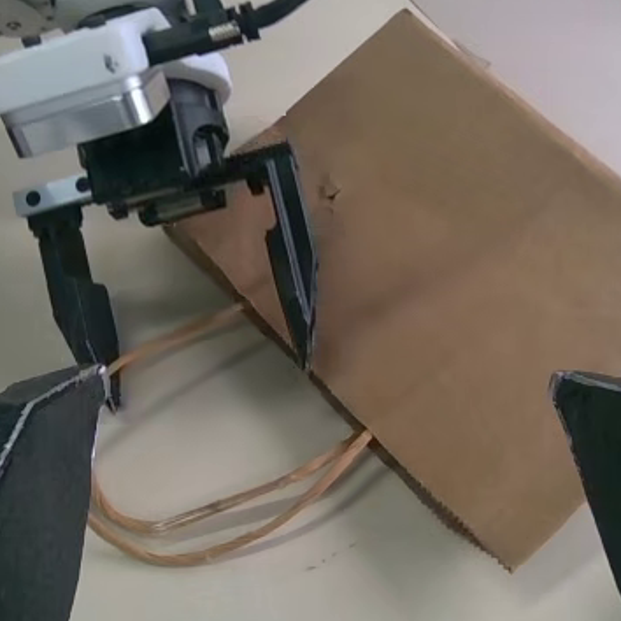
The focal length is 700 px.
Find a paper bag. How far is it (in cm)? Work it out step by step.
Location: (493, 260)
Edge pixels: (348, 410), (597, 160)
Span in pixels = sqrt((597 - 348)^2 + (410 - 160)^2) = 353 px
Real span ≈ 13.6 cm
Distance from the camera = focal length * real span / span in pixels = 700 * 13.6 / 353 = 27.0 cm
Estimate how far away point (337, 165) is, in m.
0.299
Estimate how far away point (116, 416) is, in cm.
26.3
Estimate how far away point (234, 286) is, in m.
0.285
